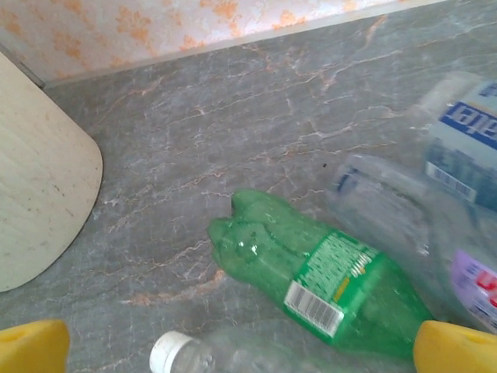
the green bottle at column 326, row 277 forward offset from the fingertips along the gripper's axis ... 76 mm.
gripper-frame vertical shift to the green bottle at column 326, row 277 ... 38 mm down.
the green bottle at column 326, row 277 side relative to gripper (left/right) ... Right.
